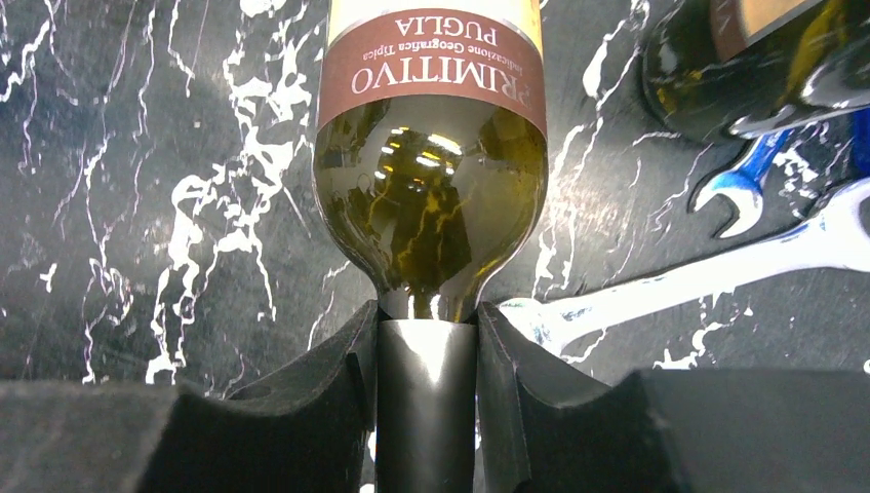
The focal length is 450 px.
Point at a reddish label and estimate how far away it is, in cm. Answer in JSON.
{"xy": [445, 51], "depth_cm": 11.4}
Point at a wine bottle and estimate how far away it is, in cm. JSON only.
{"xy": [430, 149], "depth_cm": 11.1}
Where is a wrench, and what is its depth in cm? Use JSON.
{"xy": [826, 241], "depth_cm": 21.9}
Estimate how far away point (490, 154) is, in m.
0.114
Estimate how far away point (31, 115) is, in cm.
24.8
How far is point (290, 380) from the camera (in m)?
0.080
